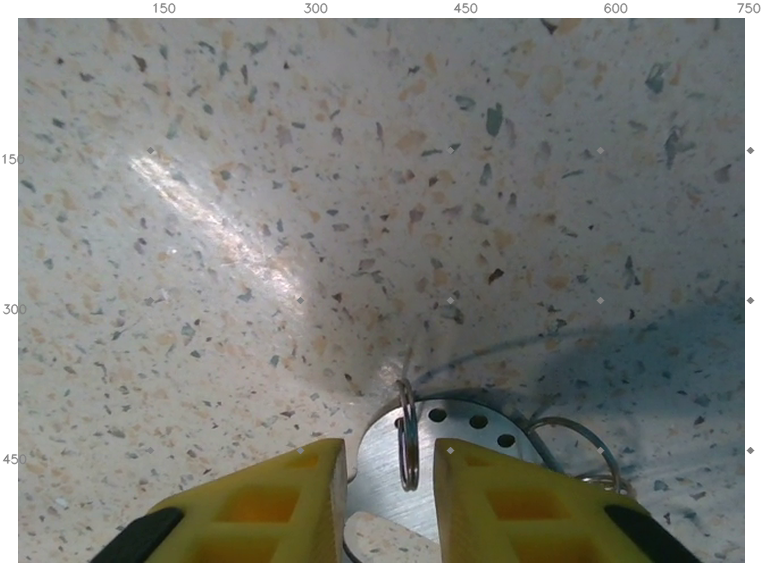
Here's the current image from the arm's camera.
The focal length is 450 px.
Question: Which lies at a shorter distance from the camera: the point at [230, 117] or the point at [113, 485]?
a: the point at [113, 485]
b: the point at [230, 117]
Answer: b

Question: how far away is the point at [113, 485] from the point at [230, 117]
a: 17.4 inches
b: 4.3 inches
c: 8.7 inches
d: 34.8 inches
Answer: b

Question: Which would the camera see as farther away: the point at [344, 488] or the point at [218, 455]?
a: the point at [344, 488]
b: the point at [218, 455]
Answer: b

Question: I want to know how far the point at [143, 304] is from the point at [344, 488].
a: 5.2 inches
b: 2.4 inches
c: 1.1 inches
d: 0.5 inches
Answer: b

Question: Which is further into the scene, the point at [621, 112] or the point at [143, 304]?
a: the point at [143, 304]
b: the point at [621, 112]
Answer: a

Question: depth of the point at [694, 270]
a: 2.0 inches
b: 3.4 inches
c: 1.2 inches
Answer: b

